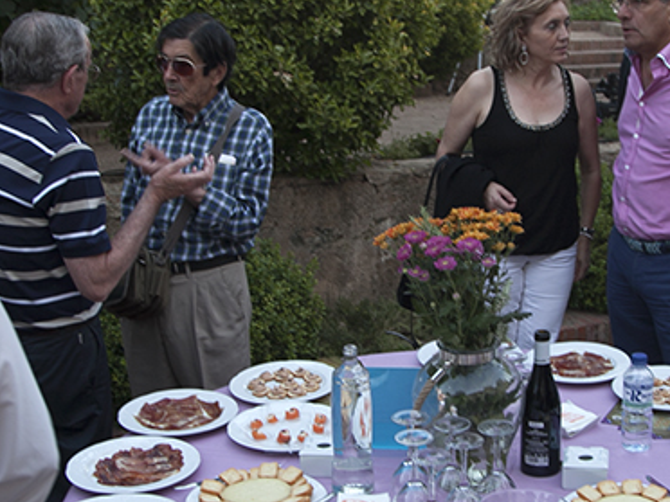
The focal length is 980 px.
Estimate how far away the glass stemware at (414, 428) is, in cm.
239.8
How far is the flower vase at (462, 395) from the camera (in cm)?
248.4
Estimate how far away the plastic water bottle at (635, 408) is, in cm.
274.4
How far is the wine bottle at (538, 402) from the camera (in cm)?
255.5
